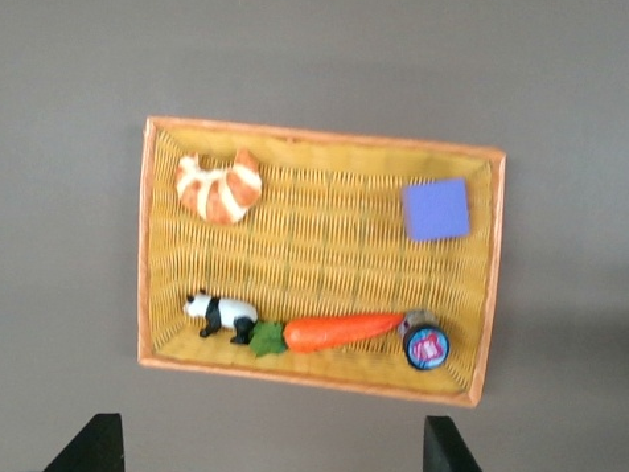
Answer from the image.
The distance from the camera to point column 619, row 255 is 0.61 meters.
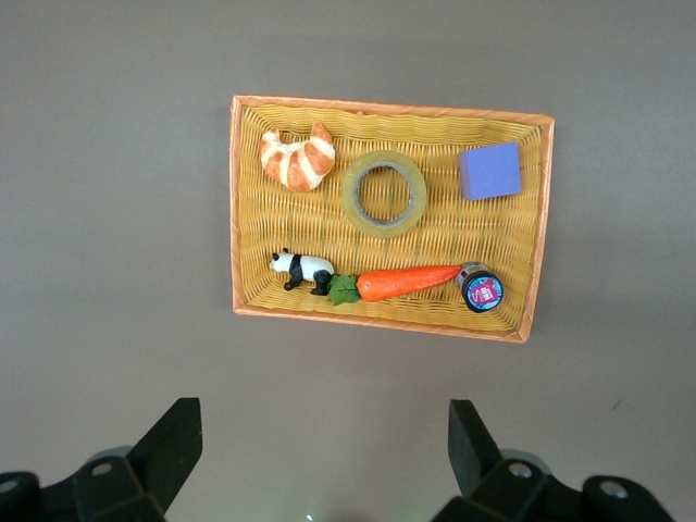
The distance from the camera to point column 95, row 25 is 0.58 meters.
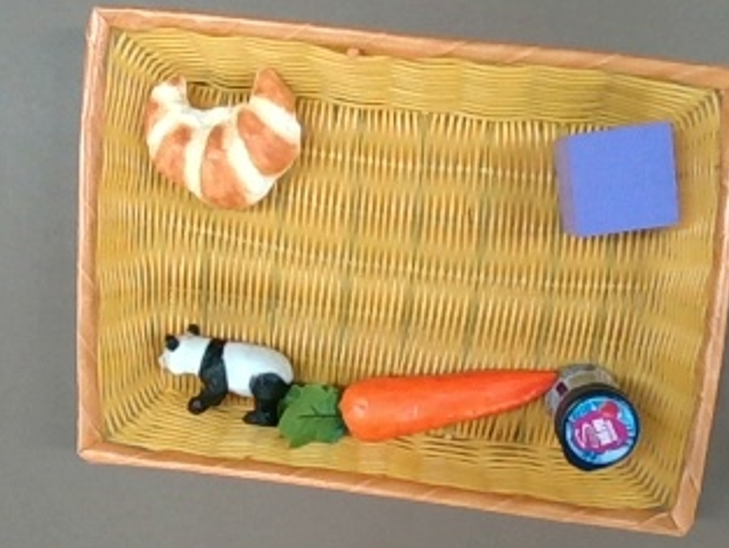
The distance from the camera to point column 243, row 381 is 0.59 meters.
